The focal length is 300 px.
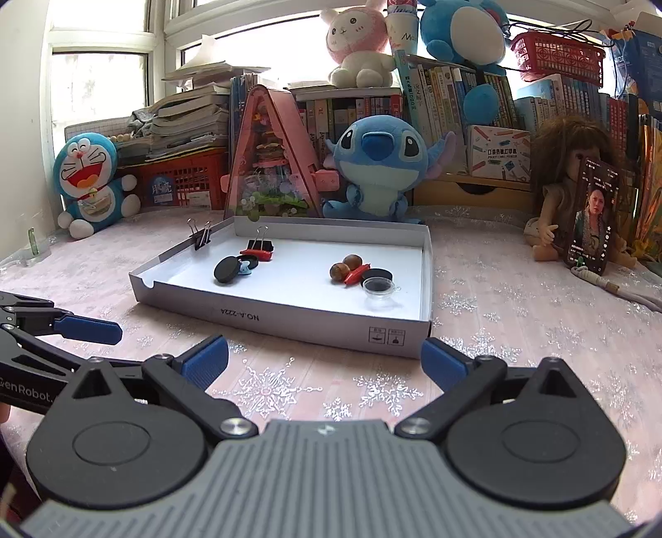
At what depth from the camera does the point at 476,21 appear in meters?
0.414

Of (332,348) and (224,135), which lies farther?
(224,135)

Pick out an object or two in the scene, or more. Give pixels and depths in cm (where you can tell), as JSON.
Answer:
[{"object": "clear little cup", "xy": [378, 287]}, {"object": "binder clip", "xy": [260, 243], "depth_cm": 40.2}, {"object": "black disc", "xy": [226, 269], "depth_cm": 33.3}]

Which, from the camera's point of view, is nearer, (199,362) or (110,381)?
(110,381)

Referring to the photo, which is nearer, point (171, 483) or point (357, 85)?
point (171, 483)

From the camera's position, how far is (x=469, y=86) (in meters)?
0.483

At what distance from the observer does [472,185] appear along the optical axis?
49.8cm

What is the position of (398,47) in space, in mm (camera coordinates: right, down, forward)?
(144, -437, 502)

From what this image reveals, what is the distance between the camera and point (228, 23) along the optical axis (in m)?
0.655

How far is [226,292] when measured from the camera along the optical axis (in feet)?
1.033

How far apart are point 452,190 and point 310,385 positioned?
0.441m

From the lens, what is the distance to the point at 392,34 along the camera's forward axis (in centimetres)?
49.8

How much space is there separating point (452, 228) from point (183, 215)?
1.749ft

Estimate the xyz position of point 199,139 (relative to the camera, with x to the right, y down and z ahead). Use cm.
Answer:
(-26.0, -25.3, 55.5)

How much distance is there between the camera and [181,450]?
0.149 ft

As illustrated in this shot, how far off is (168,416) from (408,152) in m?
0.441

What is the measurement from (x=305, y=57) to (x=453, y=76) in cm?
38.9

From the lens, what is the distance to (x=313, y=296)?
12.05 inches
